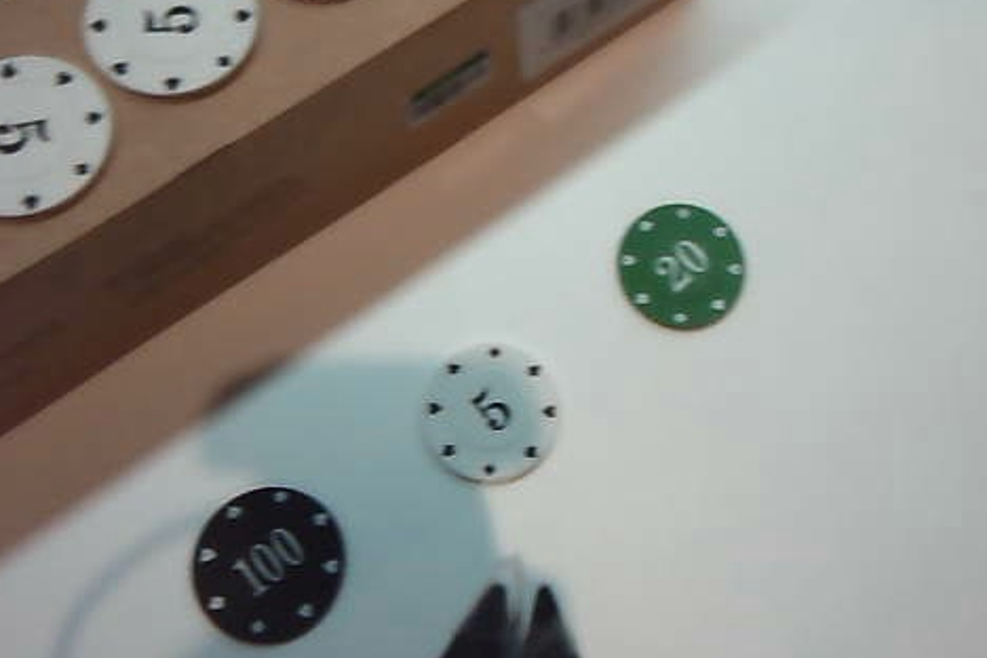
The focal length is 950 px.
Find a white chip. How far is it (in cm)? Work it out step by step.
Pixel: (490, 410)
Endpoints: (490, 344), (490, 484)
Span in pixels = 484 - 344 = 140 px
Actual span ~ 3.9 cm
Distance = focal length * actual span / span in pixels = 950 * 3.9 / 140 = 26.5 cm
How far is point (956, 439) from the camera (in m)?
0.277
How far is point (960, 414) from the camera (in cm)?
28.0
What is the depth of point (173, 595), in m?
0.251
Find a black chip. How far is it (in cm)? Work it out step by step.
Pixel: (268, 568)
Endpoints: (268, 488), (268, 644)
Span in pixels = 644 - 488 = 156 px
Actual span ~ 3.9 cm
Distance = focal length * actual span / span in pixels = 950 * 3.9 / 156 = 23.8 cm
